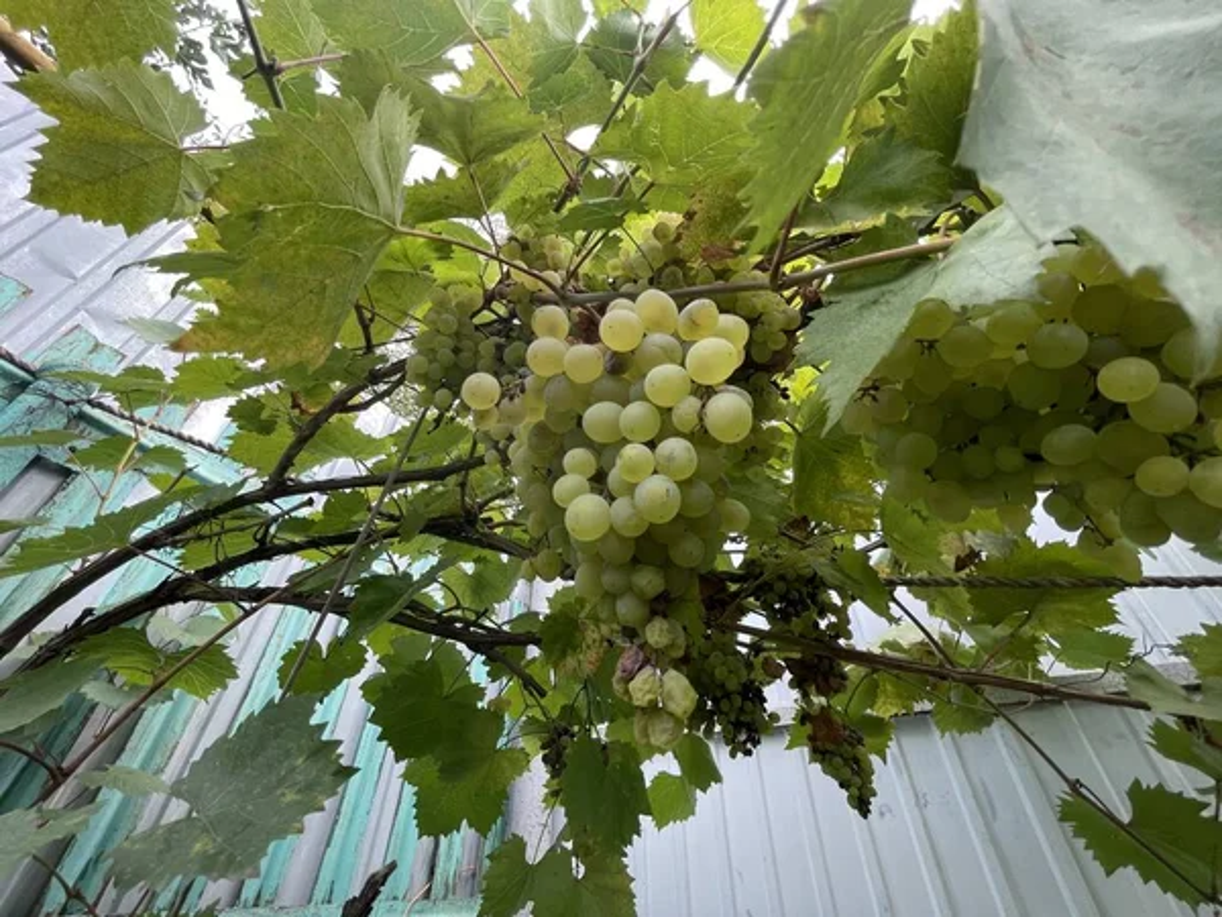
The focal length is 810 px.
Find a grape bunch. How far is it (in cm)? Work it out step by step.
Location: (842, 754)
Edges: (813, 710), (868, 814)
Size in pixels = √((868 − 813)² + (814 − 710)²) = 118 px
True size ≈ 7.4 cm
Distance from the camera = focal length × true size / size in pixels = 810 × 7.4 / 118 = 50.8 cm
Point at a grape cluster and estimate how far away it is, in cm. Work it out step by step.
Location: (459, 349)
Edges: (416, 402), (489, 320)
Size in pixels = √((489 − 416)² + (402 − 320)²) = 110 px
True size ≈ 5.6 cm
Distance from the camera = focal length × true size / size in pixels = 810 × 5.6 / 110 = 41.2 cm
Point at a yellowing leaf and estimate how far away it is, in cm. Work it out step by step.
Location: (117, 145)
Edges: (23, 80), (202, 202)
Size in pixels = √((202 − 23)² + (202 − 80)²) = 217 px
True size ≈ 10.6 cm
Distance from the camera = focal length × true size / size in pixels = 810 × 10.6 / 217 = 39.6 cm
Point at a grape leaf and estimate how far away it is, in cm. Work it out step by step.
Location: (302, 229)
Edges: (233, 349), (385, 92)
Size in pixels = √((385 − 233)² + (349 − 92)²) = 299 px
True size ≈ 12.1 cm
Distance from the camera = focal length × true size / size in pixels = 810 × 12.1 / 299 = 32.8 cm
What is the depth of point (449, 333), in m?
0.412
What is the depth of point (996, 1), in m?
0.209
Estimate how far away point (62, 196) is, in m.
0.392
